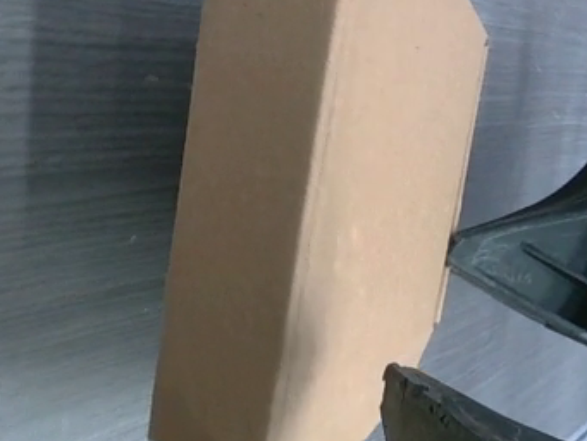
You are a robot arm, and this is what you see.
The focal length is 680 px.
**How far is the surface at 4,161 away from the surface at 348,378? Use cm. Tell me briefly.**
roughly 11.0 centimeters

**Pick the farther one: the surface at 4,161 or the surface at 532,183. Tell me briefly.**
The surface at 532,183, I'd say.

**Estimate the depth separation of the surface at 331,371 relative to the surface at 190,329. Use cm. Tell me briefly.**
3.3 centimeters more distance.

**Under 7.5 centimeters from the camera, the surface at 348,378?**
No.

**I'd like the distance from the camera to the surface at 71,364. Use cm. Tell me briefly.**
Approximately 20.1 centimeters.

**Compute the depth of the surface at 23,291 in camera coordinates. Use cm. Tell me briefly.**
18.4 centimeters or so.

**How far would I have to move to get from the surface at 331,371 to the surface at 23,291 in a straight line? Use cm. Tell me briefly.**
It's about 9.0 centimeters.

